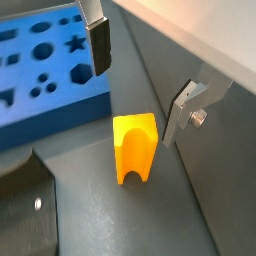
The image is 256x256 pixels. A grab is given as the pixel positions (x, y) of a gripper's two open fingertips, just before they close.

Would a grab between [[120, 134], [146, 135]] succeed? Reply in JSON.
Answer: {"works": false, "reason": "too_narrow"}

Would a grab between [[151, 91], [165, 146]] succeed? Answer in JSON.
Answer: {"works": false, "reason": "slips"}

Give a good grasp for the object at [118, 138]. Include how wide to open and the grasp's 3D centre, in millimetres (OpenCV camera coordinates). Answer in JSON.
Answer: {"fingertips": [[104, 155], [162, 140]], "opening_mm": 75, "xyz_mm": [12, 19, 197]}

